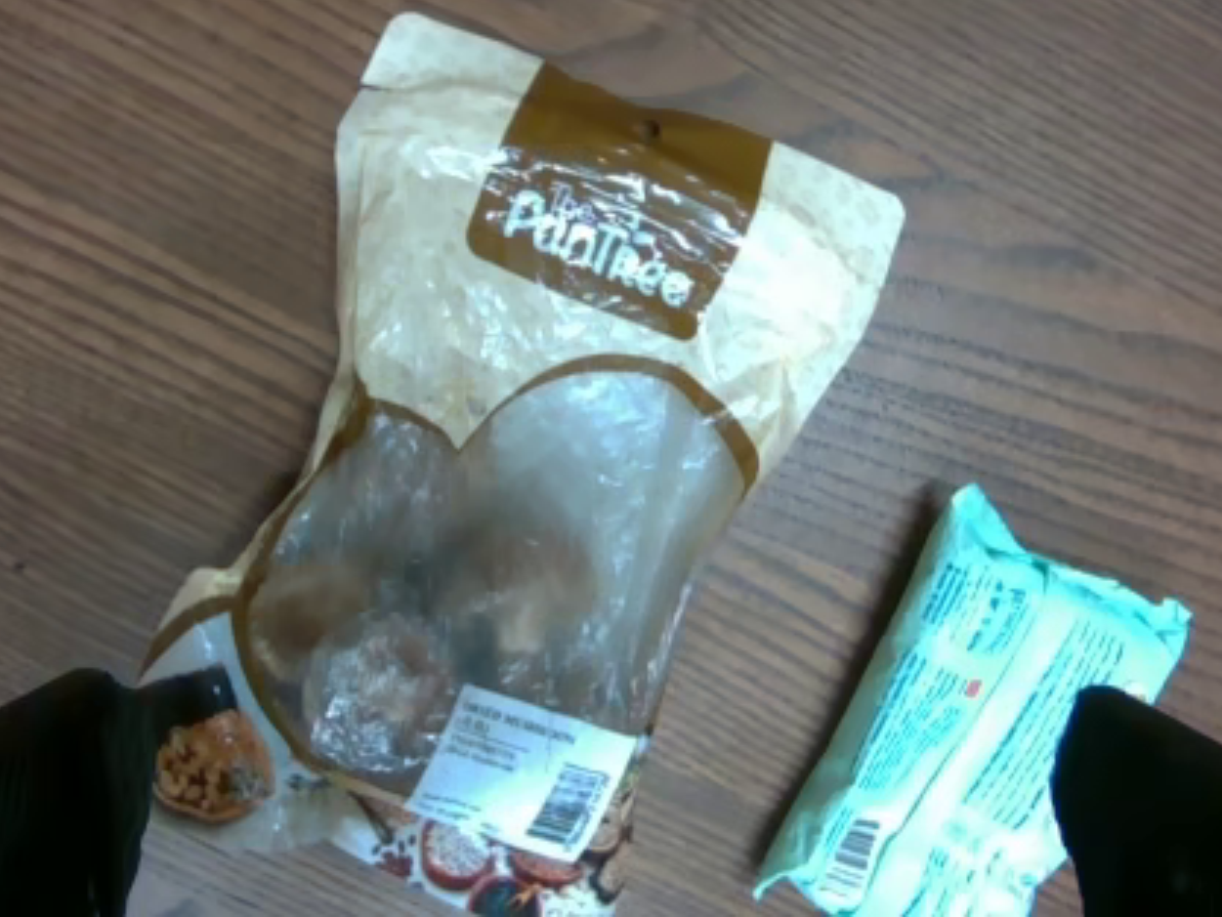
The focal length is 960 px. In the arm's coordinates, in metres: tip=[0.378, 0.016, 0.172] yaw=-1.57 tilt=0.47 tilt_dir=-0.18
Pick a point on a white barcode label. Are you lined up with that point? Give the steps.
White barcode label: pixel (523, 771)
Where the gripper would land: (539, 529)
Error right in the picture ≈ -0.004 m
Error up in the picture ≈ -0.059 m
Picture right, in the arm's axes = (cos(yaw), sin(yaw)) = (cos(-1.57), sin(-1.57)) = (0.001, -1.000)
Picture up, in the arm's axes = (-sin(yaw), cos(yaw)) = (1.000, 0.001)
Move = error right × picture right + error up × picture up = -0.004 × (0.001, -1.000) + (-0.059) × (1.000, 0.001) = (-0.059, 0.004) m
Goal = tip + move = (0.378, 0.016) + (-0.059, 0.004) = (0.319, 0.020) m
Distance to move = √((-0.059)² + 0.004²) = 0.059 m
Lined up (within 0.02 m)? 0.059 ≥ 0.02, so no
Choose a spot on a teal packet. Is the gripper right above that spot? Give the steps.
Teal packet: pixel (921, 833)
Where the gripper would land: (539, 529)
Error right in the picture ≈ 0.106 m
Error up in the picture ≈ -0.086 m
Picture right, in the arm's axes = (cos(yaw), sin(yaw)) = (cos(-1.57), sin(-1.57)) = (0.001, -1.000)
Picture up, in the arm's axes = (-sin(yaw), cos(yaw)) = (1.000, 0.001)
Move = error right × picture right + error up × picture up = 0.106 × (0.001, -1.000) + (-0.086) × (1.000, 0.001) = (-0.086, -0.106) m
Goal = tip + move = (0.378, 0.016) + (-0.086, -0.106) = (0.292, -0.090) m
Distance to move = √((-0.086)² + (-0.106)²) = 0.136 m
Lined up (within 0.02 m)? 0.136 ≥ 0.02, so no
